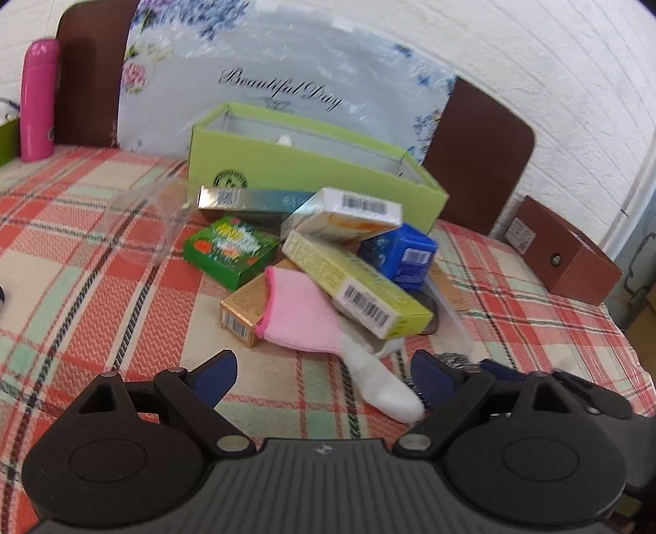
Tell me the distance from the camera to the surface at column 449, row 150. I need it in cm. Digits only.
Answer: 44.2
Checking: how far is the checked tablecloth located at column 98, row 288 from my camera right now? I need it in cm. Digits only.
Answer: 18.3
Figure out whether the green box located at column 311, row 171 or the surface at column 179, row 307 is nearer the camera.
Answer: surface at column 179, row 307
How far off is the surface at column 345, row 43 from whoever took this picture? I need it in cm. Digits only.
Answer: 33.2
